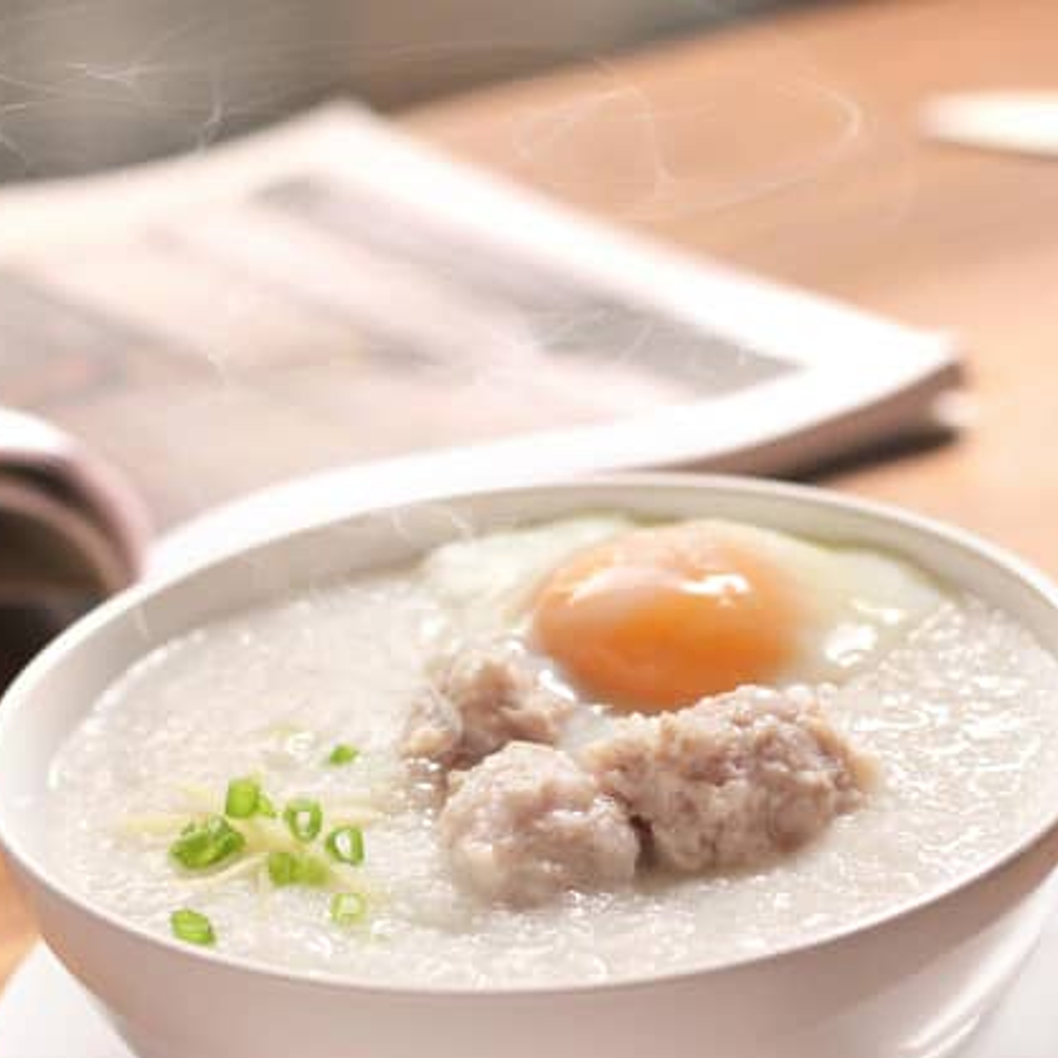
Looking at this picture, how long is the fried egg near (681,602)?
roughly 0.07 meters
What's the span of the meat ball near (729,777) along its longest direction?
roughly 0.04 meters
I need to know which of the fried egg near (681,602) and the white ceramic bowl near (549,1054) is farther from the camera.
the fried egg
Looking at this photo, what's the depth of the meat ball near (729,777)?
roughly 0.46 meters
Determine the distance from the meat ball near (729,777) to the fried egg near (681,602).
roughly 0.06 meters
